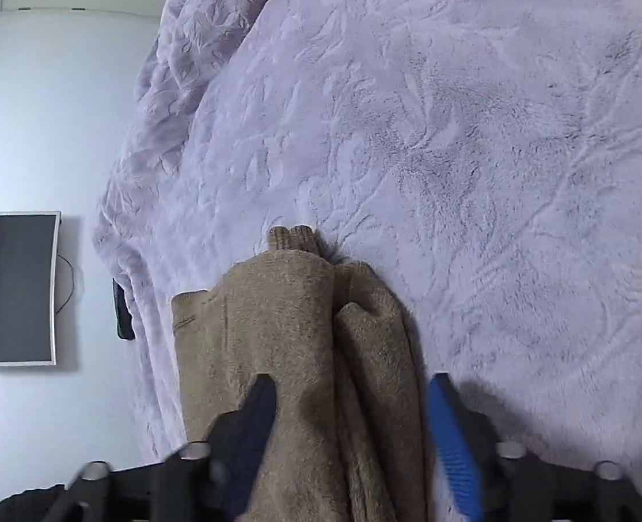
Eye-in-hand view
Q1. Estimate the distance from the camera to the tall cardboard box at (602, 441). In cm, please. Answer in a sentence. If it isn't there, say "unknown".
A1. unknown

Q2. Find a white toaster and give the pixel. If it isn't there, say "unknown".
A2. unknown

Q3. Give the pixel coordinates of the sweater. If it isn't there, say "unknown".
A3. (312, 390)

